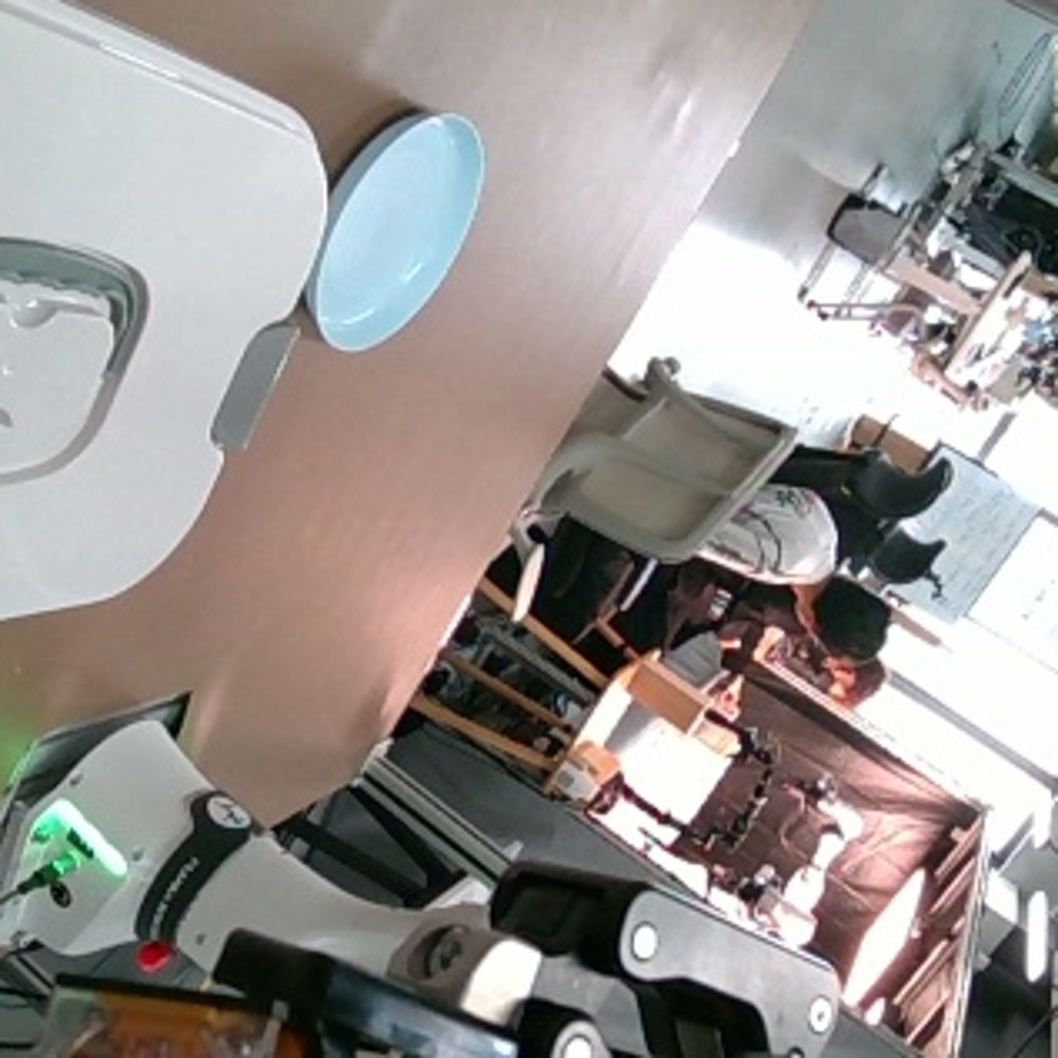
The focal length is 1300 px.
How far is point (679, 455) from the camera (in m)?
2.278
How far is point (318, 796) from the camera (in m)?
1.626
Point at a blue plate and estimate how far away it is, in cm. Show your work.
Location: (408, 191)
Edges: (341, 344), (443, 116)
Apparent size = sqrt((443 - 341)^2 + (344 - 116)^2) = 250 px
Real size: about 17.5 cm
Depth = focal length * real size / apparent size = 1300 * 17.5 / 250 = 91.0 cm
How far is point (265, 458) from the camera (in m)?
0.990
